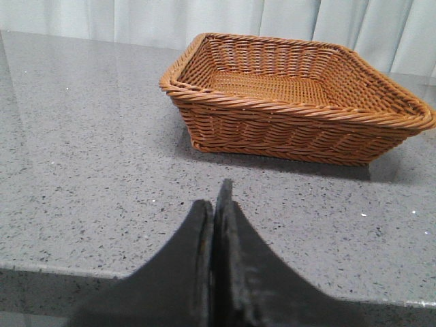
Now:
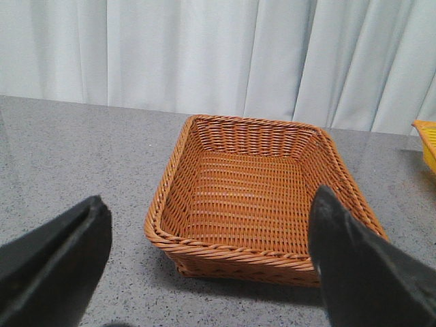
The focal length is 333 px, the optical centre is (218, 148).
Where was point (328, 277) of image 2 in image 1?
on the gripper
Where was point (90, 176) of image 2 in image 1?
[97, 83]
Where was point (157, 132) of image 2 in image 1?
[166, 61]
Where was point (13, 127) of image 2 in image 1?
[16, 49]
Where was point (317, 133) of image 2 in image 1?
[338, 50]
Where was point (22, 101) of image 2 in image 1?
[26, 35]
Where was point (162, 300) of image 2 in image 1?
[178, 165]
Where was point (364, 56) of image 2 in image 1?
out of view
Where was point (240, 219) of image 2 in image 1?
hidden
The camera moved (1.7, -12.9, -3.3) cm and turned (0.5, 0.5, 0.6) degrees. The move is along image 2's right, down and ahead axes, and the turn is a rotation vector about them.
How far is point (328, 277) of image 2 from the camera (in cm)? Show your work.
Same point in image 1: it moves with the camera, so can't triangulate
Estimated depth ~ 9.5 cm
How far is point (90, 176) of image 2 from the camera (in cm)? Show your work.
Same point in image 1: (97, 83)
Lens distortion: small
Corrected for the turn = (97, 83) rotated by (-0.5, -0.5, -0.6) degrees = (93, 87)
Shift in y = 87 - 176 = -89 px
Pixels from centre = 87 - 148 = -61 px
Depth = (focal length * move down - pixels from centre * move ahead) / shift = (333 * (-12.9) - (-61) * (-3.3)) / (-89) = (-4295.7 - 201.3) / (-89) = -4497 / (-89) = 50.5 cm
